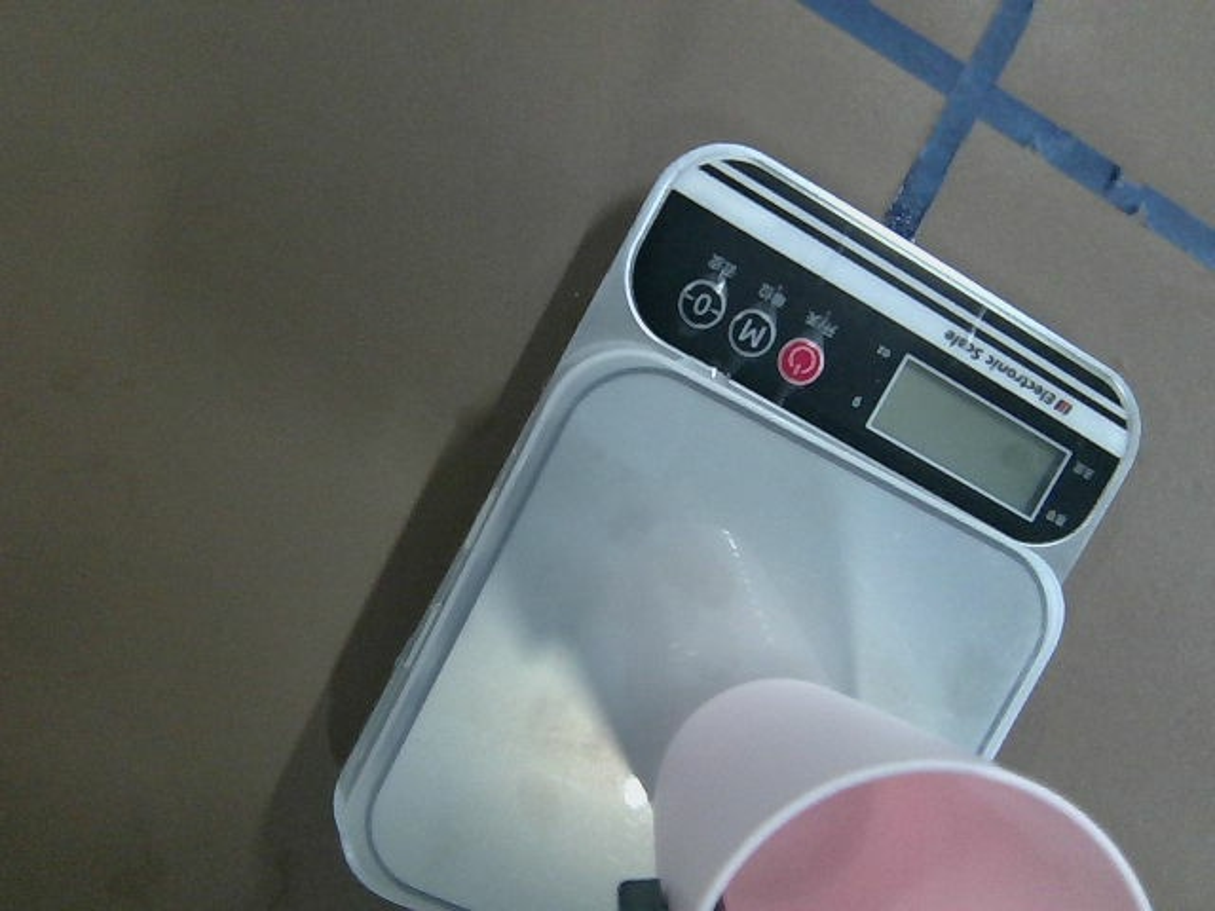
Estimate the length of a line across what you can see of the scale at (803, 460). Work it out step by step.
Physical size ~ 14.7 cm
Edge pixels: (496, 484), (994, 751)
Size in the image = sqrt((994 - 496)**2 + (751 - 484)**2) = 565 px
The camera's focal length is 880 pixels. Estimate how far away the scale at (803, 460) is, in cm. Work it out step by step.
Depth = focal length * physical size / size in the image = 880 * 14.7 / 565 = 22.9 cm
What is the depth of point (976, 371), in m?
0.229
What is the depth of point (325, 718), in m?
0.242
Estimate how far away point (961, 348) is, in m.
0.227
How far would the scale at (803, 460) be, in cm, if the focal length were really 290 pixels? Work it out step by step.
Depth = focal length * physical size / size in the image = 290 * 14.7 / 565 = 7.5 cm
